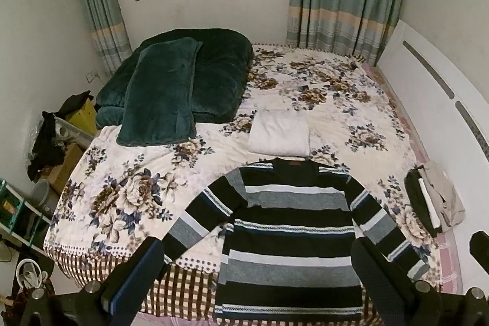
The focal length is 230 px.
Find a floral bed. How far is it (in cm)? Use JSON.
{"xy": [129, 194], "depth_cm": 80.3}
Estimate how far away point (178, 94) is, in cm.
96.9
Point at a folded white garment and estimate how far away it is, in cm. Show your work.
Pixel: (280, 133)
Endpoints: (249, 133), (308, 133)
Apparent size = 308 − 249 = 59 px
Real size ≈ 24.7 cm
Depth = focal length × real size / apparent size = 230 × 24.7 / 59 = 96.3 cm
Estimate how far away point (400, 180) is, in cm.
84.4
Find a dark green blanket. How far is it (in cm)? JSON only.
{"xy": [177, 90], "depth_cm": 97.1}
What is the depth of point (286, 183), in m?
0.833
